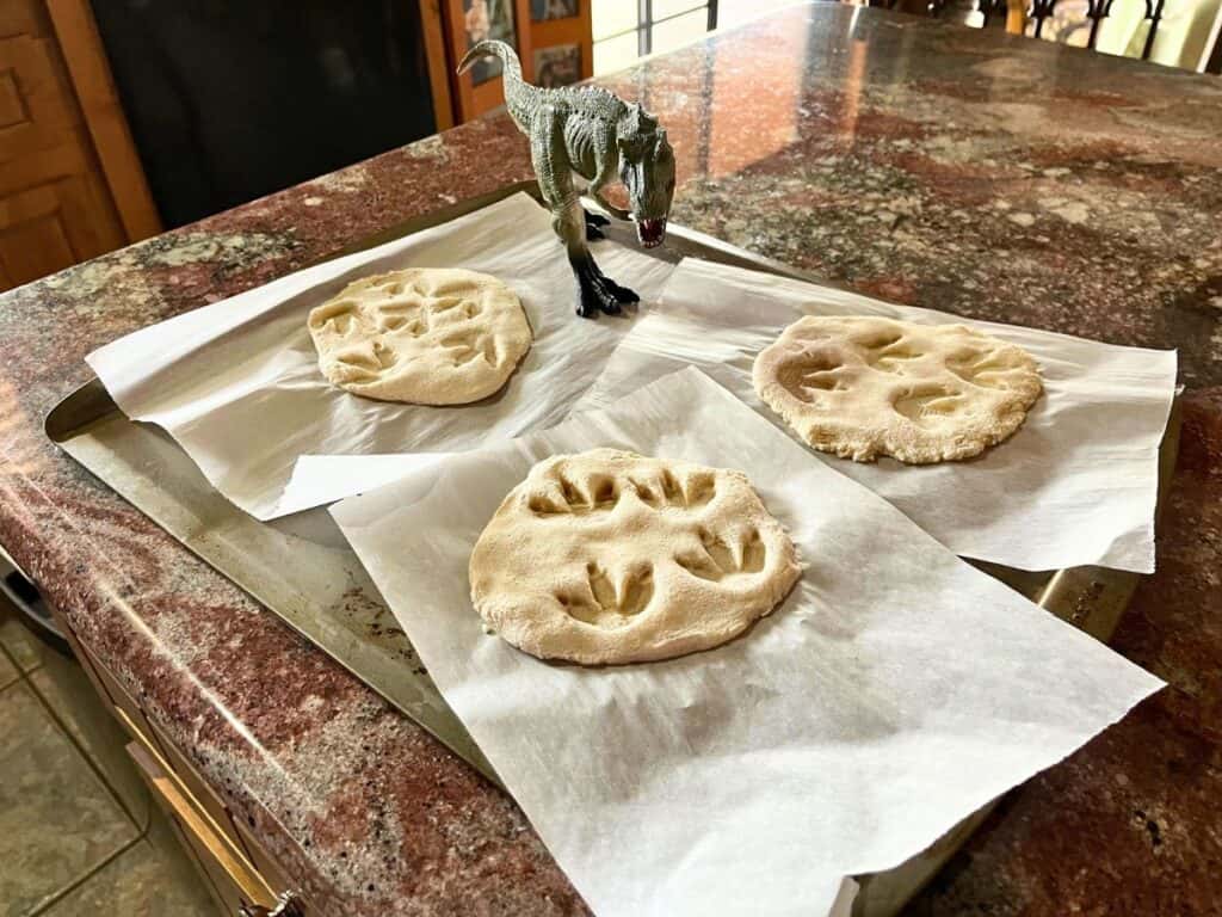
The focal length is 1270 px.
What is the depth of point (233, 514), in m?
0.625
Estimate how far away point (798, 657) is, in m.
0.537
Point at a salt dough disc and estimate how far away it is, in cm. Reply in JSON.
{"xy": [628, 559], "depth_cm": 57.9}
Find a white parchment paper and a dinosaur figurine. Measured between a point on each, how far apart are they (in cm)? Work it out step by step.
White parchment paper: pixel (956, 503), depth ≈ 61.3 cm
Dinosaur figurine: pixel (596, 159), depth ≈ 69.5 cm
Difference across the image ≈ 25.5 cm
Depth difference = 69.5 - 61.3 = 8.2 cm
Straight-line distance = sqrt(difference across the image^2 + depth difference^2) = sqrt(25.5^2 + 8.2^2) = 26.8 cm
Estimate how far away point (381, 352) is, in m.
0.729
